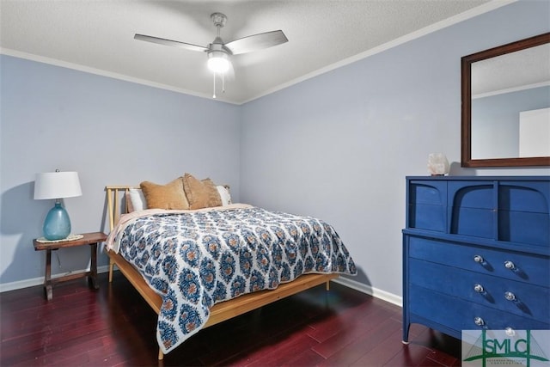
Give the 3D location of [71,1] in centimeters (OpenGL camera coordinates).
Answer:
(-155, 139, -206)

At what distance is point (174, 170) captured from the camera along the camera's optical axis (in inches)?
155

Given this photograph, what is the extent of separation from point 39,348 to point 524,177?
3271 millimetres

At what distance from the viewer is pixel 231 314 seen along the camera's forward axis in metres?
1.95

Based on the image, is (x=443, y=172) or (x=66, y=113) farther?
(x=66, y=113)

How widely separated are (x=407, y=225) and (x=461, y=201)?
385 mm

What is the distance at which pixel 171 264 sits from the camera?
5.83 ft

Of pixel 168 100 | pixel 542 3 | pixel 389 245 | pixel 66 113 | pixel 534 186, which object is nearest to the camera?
pixel 534 186

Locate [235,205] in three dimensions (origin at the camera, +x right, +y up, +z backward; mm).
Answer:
(-531, -303, -3666)

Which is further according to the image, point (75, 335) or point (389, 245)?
point (389, 245)

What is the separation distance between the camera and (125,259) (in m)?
2.51

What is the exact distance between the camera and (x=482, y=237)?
168 cm

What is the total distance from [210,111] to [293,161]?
167 cm

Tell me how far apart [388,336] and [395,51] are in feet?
8.30

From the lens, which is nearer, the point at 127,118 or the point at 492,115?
the point at 492,115

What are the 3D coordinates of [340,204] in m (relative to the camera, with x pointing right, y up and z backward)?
(0.75, -0.25, -3.09)

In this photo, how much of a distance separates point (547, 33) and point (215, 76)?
3161 millimetres

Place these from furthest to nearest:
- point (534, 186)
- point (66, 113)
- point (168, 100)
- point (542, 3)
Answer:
point (168, 100), point (66, 113), point (542, 3), point (534, 186)

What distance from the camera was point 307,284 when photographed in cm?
244

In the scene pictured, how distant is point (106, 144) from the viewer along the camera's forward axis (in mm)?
3410

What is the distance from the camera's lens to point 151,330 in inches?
82.8

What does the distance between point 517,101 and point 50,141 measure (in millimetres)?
4411

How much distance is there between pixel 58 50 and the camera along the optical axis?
282cm
